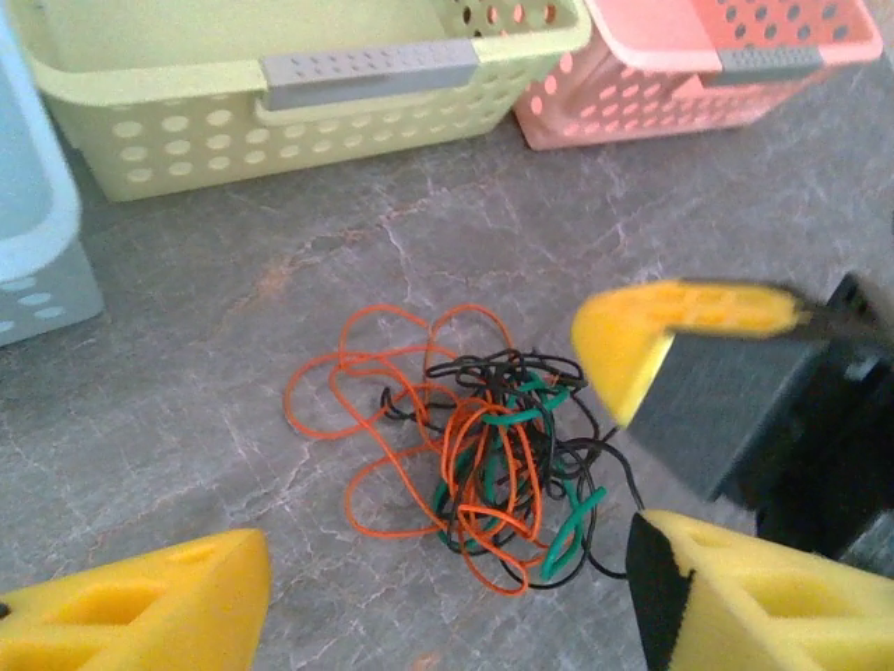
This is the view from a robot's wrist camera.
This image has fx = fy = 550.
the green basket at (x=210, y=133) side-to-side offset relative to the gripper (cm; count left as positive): +8.7
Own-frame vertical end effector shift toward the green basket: up
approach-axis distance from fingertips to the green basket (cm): 14.0
